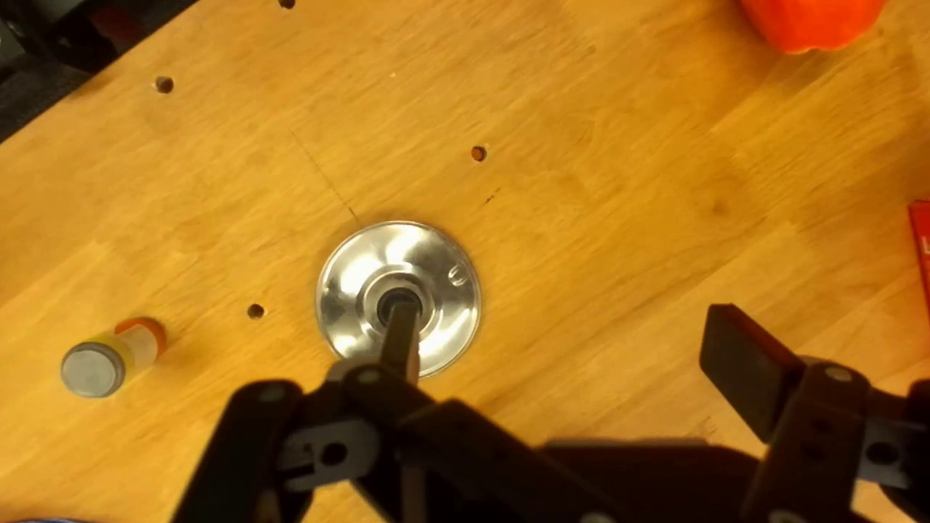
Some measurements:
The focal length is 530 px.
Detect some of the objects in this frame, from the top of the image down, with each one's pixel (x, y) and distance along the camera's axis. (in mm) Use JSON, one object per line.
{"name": "silver metal lid", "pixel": [381, 266], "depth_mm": 304}
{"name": "small bottle", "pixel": [98, 366], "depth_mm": 253}
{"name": "silver metal lid", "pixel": [90, 369], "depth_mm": 253}

